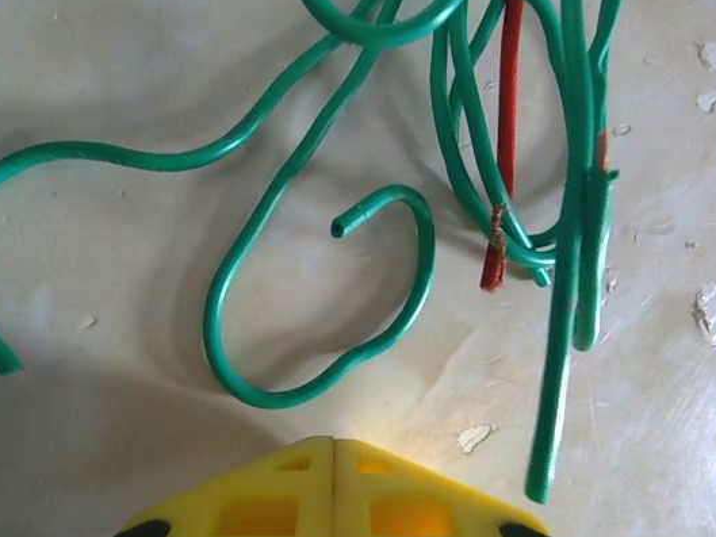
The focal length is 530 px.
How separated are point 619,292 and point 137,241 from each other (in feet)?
0.310

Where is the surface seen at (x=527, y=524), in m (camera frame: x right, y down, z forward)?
(0.021, 0.031, 0.066)

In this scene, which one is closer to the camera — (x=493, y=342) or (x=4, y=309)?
(x=4, y=309)

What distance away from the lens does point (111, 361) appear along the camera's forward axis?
0.087 m

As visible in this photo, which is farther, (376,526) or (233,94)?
(233,94)

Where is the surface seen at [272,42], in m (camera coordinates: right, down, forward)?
(-0.016, -0.042, 0.098)

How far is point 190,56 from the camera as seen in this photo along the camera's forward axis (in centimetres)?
9.4

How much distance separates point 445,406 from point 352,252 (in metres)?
0.034

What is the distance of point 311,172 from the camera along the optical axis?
9.8cm

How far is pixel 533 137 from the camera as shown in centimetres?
10.9

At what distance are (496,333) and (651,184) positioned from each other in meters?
0.048

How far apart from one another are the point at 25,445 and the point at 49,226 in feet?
0.119

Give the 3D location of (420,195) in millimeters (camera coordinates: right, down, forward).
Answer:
(12, -14, 101)

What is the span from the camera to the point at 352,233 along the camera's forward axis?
9.9cm

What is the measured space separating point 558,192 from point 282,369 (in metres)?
0.065

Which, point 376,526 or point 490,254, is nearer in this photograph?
point 376,526

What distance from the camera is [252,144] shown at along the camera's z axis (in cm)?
9.6

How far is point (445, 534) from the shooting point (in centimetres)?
7.1

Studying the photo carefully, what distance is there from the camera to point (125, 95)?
0.091 meters

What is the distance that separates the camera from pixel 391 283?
100 mm

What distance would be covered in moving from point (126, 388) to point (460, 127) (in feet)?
0.256
